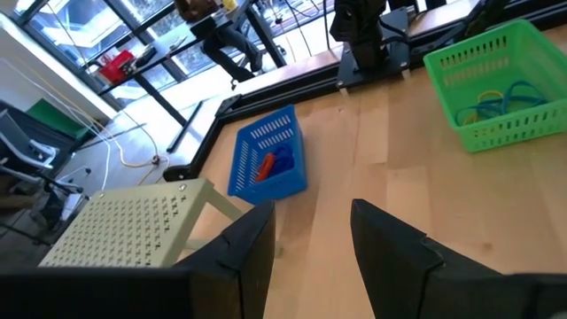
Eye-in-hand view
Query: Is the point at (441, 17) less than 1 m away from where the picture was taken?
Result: Yes
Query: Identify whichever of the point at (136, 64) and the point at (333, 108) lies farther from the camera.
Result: point at (136, 64)
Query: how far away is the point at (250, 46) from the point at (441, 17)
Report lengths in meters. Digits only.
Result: 2.32
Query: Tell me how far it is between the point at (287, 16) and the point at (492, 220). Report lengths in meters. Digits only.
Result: 2.39
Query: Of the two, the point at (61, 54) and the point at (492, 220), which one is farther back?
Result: point at (61, 54)
